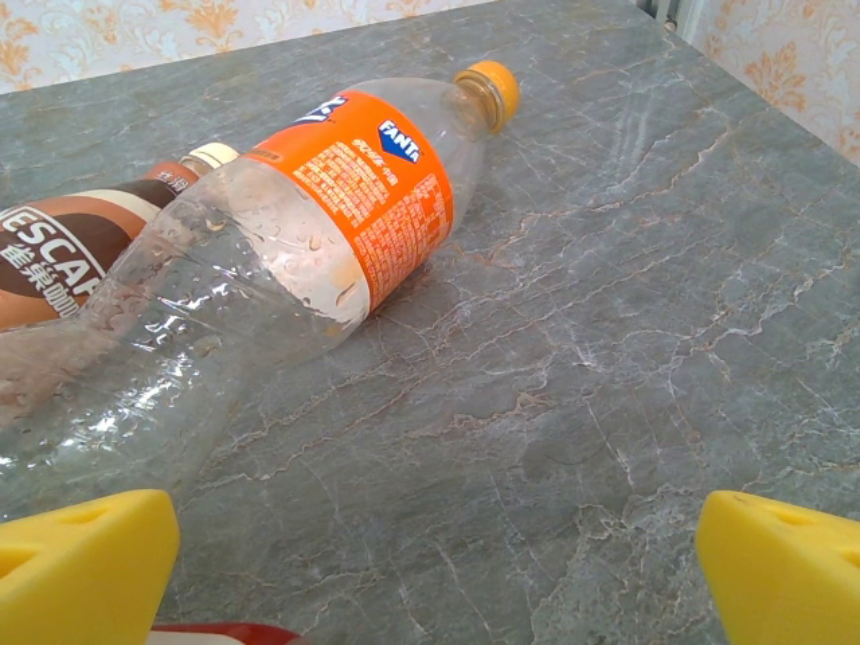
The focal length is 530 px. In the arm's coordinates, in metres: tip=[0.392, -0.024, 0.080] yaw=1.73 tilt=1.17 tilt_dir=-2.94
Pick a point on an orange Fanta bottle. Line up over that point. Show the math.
Orange Fanta bottle: pixel (364, 202)
Going straight down, the gripper lands at: (461, 602)
Error right in the picture ≈ -0.023 m
Error up in the picture ≈ 0.100 m
Picture right, in the arm's axes = (cos(yaw), sin(yaw)) = (cos(1.73), sin(1.73)) = (-0.159, 0.987)
Picture up, in the arm's axes = (-sin(yaw), cos(yaw)) = (-0.987, -0.159)
Move = error right * picture right + error up * picture up = -0.023 * (-0.159, 0.987) + 0.100 * (-0.987, -0.159) = (-0.095, -0.039) m
Target = tip + move = (0.392, -0.024) + (-0.095, -0.039) = (0.297, -0.063) m
Length of the move = sqrt((-0.095)^2 + (-0.039)^2) = 0.103 m
Lined up before the move (within 0.02 m)? 0.103 >= 0.02, so no
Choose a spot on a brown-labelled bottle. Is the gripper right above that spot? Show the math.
Brown-labelled bottle: pixel (67, 257)
Going straight down, the gripper lands at: (461, 602)
Error right in the picture ≈ -0.126 m
Error up in the picture ≈ 0.094 m
Picture right, in the arm's axes = (cos(yaw), sin(yaw)) = (cos(1.73), sin(1.73)) = (-0.159, 0.987)
Picture up, in the arm's axes = (-sin(yaw), cos(yaw)) = (-0.987, -0.159)
Move = error right * picture right + error up * picture up = -0.126 * (-0.159, 0.987) + 0.094 * (-0.987, -0.159) = (-0.073, -0.139) m
Target = tip + move = (0.392, -0.024) + (-0.073, -0.139) = (0.319, -0.163) m
Length of the move = sqrt((-0.073)^2 + (-0.139)^2) = 0.157 m
Lined up (within 0.02 m)? 0.157 >= 0.02, so no
